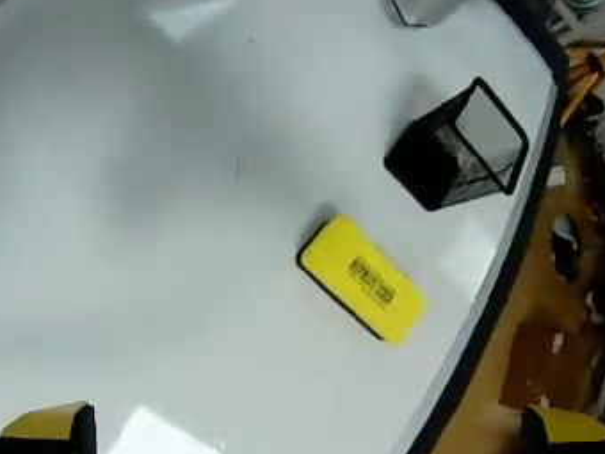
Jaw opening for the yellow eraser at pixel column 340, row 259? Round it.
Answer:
2 in
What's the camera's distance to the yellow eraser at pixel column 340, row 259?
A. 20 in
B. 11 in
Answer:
B
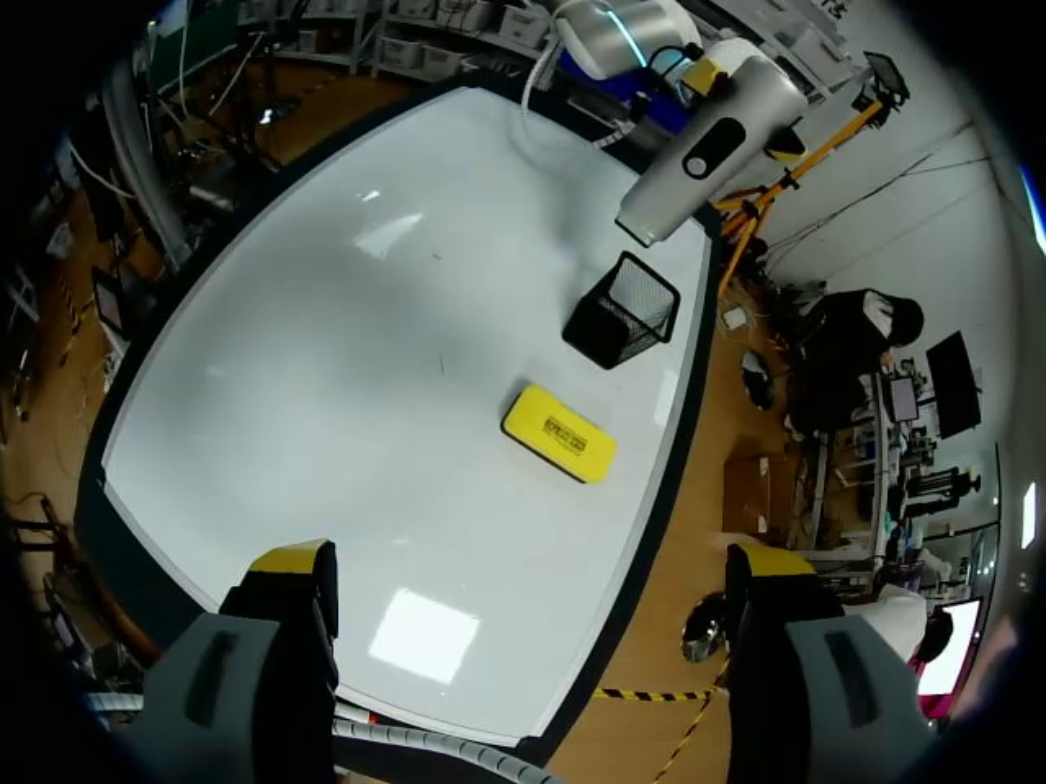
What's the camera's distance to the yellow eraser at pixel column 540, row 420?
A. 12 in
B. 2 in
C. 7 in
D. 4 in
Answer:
A
